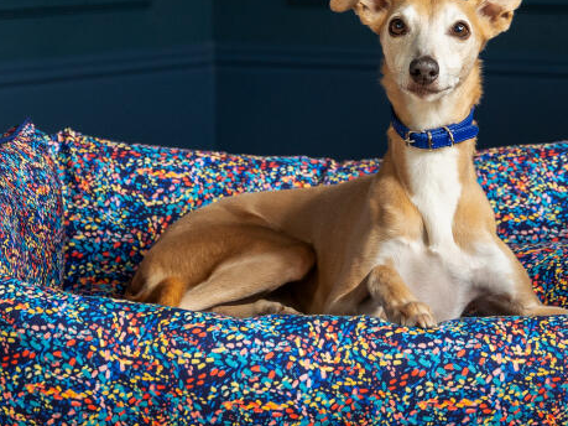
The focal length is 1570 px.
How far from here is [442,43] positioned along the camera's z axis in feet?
7.81

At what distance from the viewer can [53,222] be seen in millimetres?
3009

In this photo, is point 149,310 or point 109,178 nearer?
point 149,310

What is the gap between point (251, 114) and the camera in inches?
224

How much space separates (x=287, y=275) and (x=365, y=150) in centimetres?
272

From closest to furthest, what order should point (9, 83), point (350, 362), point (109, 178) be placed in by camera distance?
point (350, 362) < point (109, 178) < point (9, 83)

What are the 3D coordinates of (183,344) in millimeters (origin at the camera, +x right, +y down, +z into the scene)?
(-136, 179, 2148)

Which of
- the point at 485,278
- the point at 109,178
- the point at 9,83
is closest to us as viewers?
the point at 485,278

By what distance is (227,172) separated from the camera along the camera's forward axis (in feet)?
11.0

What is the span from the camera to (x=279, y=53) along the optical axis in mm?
5603

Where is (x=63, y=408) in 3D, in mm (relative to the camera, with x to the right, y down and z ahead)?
(-301, 267, 2172)

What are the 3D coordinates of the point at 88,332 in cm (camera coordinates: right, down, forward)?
(-27, 16, 217)

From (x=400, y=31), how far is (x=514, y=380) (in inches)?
23.8

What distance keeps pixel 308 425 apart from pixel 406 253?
47 centimetres

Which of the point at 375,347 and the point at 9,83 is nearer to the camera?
the point at 375,347

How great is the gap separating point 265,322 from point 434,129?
521 mm

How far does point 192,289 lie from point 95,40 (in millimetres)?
2685

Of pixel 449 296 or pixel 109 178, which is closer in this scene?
pixel 449 296

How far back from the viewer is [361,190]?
2.74m

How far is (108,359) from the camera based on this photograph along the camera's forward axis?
2159 mm

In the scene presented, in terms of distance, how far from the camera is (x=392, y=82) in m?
2.49

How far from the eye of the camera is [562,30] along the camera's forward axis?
5112 mm

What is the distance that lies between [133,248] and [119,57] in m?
2.19
